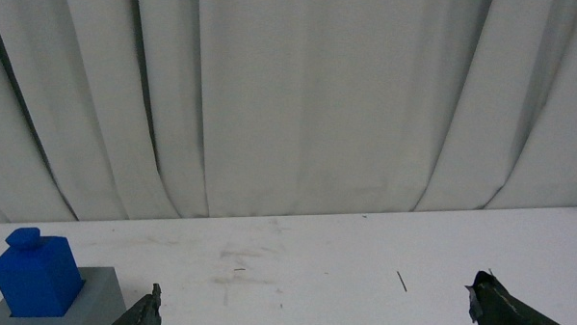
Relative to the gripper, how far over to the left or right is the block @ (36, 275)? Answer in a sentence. Compared with the fingertips, the block @ (36, 275) sits off to the side by 201 mm to the left.
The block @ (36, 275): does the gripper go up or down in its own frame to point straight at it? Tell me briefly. Move the gripper down.
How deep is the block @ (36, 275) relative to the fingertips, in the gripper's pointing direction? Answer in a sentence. Along where the gripper points, the separation between its tips and the block @ (36, 275) is 168 mm.
